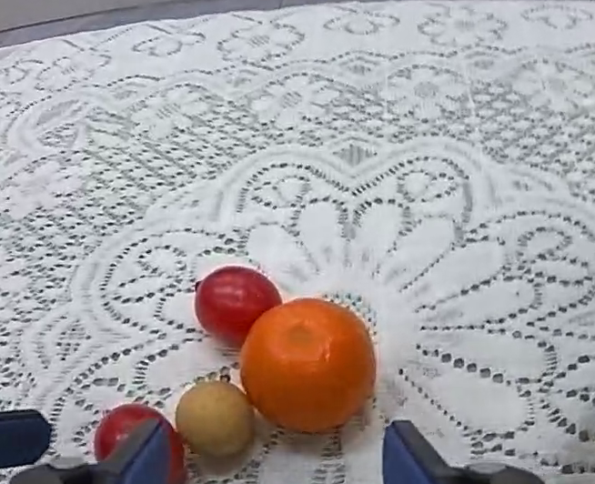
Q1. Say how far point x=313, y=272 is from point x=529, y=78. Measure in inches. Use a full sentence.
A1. A straight line from point x=313, y=272 to point x=529, y=78 would be 7.8 in long.

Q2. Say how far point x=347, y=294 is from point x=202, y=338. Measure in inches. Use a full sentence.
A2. A straight line from point x=347, y=294 to point x=202, y=338 would be 2.4 in long.

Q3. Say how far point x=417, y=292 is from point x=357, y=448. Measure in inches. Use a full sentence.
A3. A straight line from point x=417, y=292 to point x=357, y=448 would be 2.9 in long.

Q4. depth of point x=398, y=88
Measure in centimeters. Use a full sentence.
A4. Looking through the camera, point x=398, y=88 is about 38.9 cm away.

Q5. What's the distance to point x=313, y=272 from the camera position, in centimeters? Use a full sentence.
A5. In this image, the depth of point x=313, y=272 is roughly 28.2 cm.

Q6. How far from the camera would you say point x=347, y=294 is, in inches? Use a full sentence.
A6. In this image, the depth of point x=347, y=294 is roughly 10.6 in.

